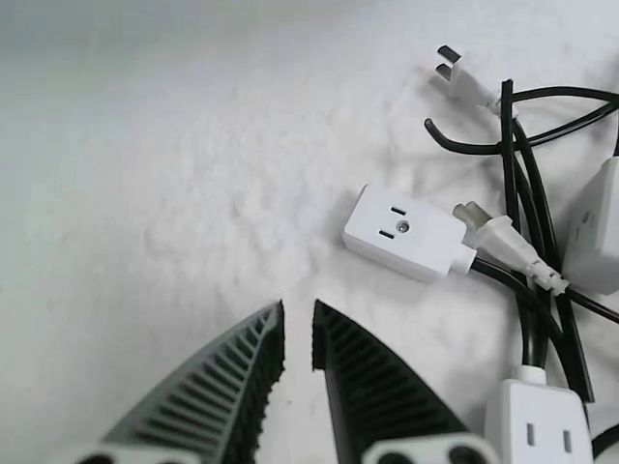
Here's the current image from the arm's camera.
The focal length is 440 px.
What's the distance between the spot at (250, 38) and the loose plug at pixel (508, 246), in centimeters? 20.7 cm
What depth does the camera see the face-up socket at pixel (401, 233) at, in centimeters? 19.2 cm
From where this photo was taken, how far away is the spot at (584, 272), in centimeters? 16.9 cm
Distance between the spot at (337, 306) and the face-up socket at pixel (401, 233) please
In centimeters, please. 4.6 cm
The spot at (29, 416) or the loose plug at pixel (508, 246), farther from camera? the spot at (29, 416)
is the spot at (277, 57) closer than 40 cm to the camera yes
